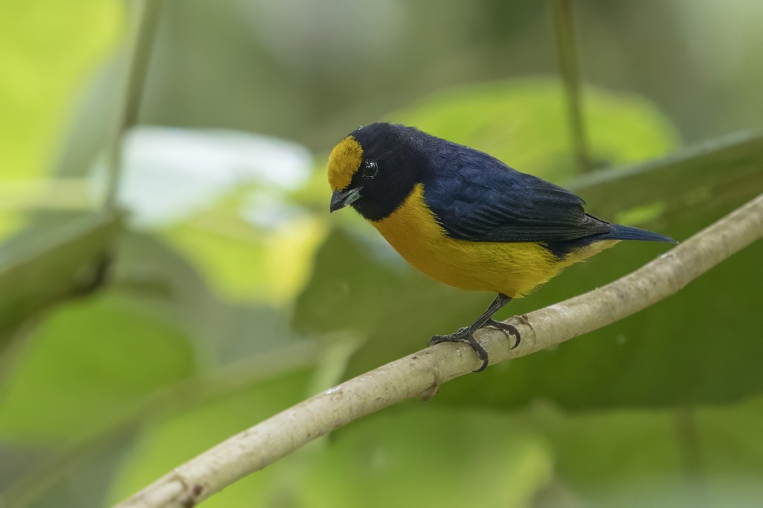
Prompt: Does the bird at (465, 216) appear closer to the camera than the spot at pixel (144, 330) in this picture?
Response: Yep.

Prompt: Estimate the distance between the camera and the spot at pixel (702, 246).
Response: Approximately 31.9 cm.

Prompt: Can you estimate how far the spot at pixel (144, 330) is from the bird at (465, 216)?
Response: Approximately 18.3 cm.

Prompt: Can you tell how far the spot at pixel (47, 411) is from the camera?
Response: Approximately 48.4 cm.

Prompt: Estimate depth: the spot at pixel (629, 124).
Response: Approximately 51.2 cm.

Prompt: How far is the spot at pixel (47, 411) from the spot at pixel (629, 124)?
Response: Approximately 25.5 cm.

